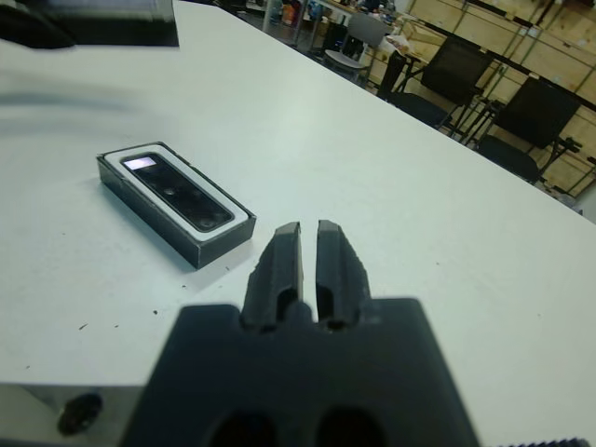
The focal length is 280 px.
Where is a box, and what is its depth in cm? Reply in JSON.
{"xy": [221, 245], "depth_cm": 17.8}
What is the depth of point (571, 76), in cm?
188.5
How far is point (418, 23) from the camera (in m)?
2.581
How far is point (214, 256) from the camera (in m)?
0.179
